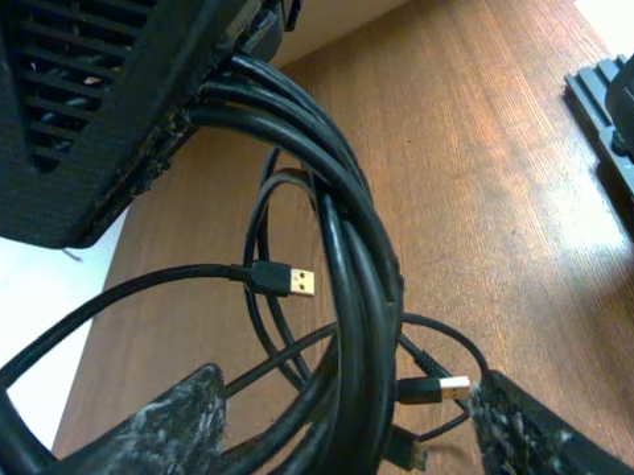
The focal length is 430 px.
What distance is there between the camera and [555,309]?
35.0cm

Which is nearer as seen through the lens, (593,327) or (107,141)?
(107,141)

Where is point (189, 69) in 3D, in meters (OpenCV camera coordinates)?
(-0.026, -0.035, 0.092)

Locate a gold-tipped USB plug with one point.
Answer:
(297,281)

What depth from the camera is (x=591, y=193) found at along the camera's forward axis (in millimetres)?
385

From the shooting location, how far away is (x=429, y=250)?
0.448 meters

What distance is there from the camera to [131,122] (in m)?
0.090

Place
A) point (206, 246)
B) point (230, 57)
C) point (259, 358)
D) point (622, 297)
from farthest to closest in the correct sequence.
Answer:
point (206, 246) > point (259, 358) > point (622, 297) > point (230, 57)

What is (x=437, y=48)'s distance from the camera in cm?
62.0

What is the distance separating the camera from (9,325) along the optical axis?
0.615 meters

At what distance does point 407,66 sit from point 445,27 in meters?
0.088

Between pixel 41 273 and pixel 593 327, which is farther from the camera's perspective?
pixel 41 273

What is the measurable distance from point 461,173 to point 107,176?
1.451ft

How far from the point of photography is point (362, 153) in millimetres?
585

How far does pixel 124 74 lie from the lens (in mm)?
87

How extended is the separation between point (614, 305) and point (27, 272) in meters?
0.738

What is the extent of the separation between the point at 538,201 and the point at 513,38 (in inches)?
10.72

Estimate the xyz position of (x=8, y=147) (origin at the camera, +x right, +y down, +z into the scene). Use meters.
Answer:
(-0.061, -0.018, 0.091)
